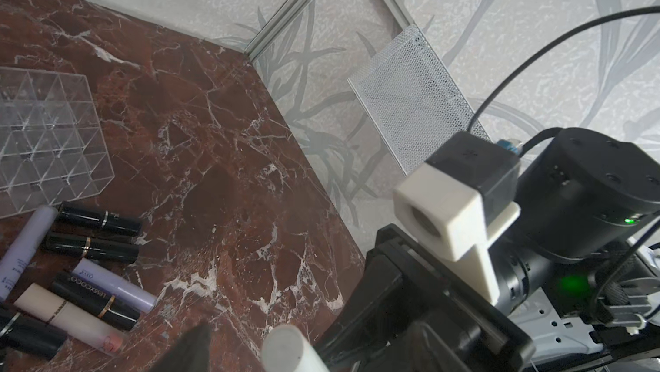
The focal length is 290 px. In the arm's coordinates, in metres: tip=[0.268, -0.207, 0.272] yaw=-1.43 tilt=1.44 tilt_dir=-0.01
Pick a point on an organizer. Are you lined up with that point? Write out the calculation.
Organizer: at (0, 145)
Going straight down, the gripper lands: below the image
Offset right in the image ≈ -0.158 m
Offset up in the image ≈ 0.178 m
Image right, in the arm's axes = (cos(yaw), sin(yaw)) = (cos(-1.43), sin(-1.43)) = (0.140, -0.990)
Image up, in the arm's axes = (-sin(yaw), cos(yaw)) = (0.990, 0.140)
Move = offset right × image right + offset up × image up = -0.158 × (0.140, -0.990) + 0.178 × (0.990, 0.140) = (0.154, 0.181) m
New position = tip + move = (0.268, -0.207) + (0.154, 0.181) = (0.422, -0.026) m
Distance to move = √(0.154² + 0.181²) = 0.238 m
Lined up (within 0.02 m)? 0.238 ≥ 0.02, so no
